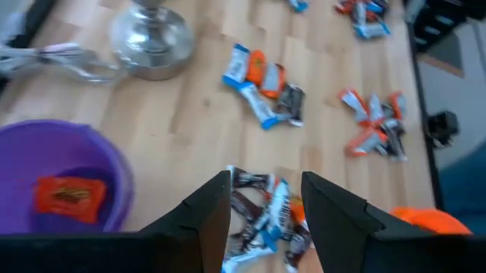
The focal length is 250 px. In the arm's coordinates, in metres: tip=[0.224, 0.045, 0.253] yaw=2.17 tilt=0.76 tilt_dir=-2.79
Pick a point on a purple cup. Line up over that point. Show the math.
Purple cup: at (49, 147)
Spot straight below the gripper: (211, 221)
Offset right in the image ~ -0.190 m
Offset up in the image ~ 0.071 m
Image right, in the arm's axes = (cos(yaw), sin(yaw)) = (cos(2.17), sin(2.17)) = (-0.564, 0.826)
Image up, in the arm's axes = (-sin(yaw), cos(yaw)) = (-0.826, -0.564)
Move = offset right * image right + offset up * image up = -0.190 * (-0.564, 0.826) + 0.071 * (-0.826, -0.564) = (0.049, -0.197) m
Target = tip + move = (0.224, 0.045) + (0.049, -0.197) = (0.273, -0.152) m
Length of the move = sqrt(0.049**2 + (-0.197)**2) = 0.203 m
Lined up to begin with (within 0.02 m)? 0.203 >= 0.02, so no
